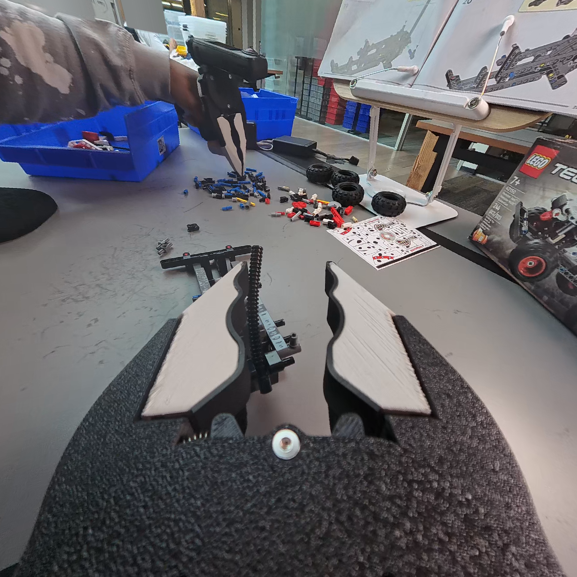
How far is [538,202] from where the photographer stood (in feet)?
0.920

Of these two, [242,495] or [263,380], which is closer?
[242,495]

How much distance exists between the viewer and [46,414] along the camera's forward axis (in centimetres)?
16.0

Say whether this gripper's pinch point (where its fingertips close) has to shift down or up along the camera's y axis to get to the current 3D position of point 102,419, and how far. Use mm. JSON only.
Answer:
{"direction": "down", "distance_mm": 47}

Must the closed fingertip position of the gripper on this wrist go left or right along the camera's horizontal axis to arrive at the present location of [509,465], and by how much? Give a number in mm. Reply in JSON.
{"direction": "right", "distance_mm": 47}

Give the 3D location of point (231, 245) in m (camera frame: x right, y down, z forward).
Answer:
(-0.075, -0.056, 0.318)

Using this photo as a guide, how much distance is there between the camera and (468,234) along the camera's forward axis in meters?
0.396

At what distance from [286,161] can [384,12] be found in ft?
0.975

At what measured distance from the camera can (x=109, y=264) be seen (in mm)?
272

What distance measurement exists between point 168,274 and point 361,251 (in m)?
0.247

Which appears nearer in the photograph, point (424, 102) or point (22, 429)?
point (22, 429)

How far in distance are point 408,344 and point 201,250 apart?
0.910 feet

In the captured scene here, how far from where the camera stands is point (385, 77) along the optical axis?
1.213 feet

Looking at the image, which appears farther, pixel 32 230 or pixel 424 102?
pixel 424 102

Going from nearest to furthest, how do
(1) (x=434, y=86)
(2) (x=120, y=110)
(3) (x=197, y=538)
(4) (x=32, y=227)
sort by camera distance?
(3) (x=197, y=538) → (4) (x=32, y=227) → (1) (x=434, y=86) → (2) (x=120, y=110)

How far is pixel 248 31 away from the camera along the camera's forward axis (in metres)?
4.926

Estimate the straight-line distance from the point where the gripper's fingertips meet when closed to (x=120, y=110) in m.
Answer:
0.708

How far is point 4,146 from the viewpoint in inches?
14.49

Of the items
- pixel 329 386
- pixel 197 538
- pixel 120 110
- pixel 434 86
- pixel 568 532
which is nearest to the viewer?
pixel 197 538

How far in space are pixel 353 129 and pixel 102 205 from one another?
511.8 centimetres

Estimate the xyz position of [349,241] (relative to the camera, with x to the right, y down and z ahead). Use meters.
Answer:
(0.088, -0.068, 0.350)

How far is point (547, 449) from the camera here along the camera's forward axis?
0.169 metres

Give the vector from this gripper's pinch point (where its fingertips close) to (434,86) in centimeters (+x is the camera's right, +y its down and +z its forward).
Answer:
(19.7, -25.8, 17.4)

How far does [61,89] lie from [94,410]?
0.510m

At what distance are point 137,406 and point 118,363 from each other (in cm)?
16.1

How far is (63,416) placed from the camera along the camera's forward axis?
0.524 feet

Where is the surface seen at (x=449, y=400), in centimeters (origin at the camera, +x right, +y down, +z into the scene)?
(4.3, 3.0, 6.4)
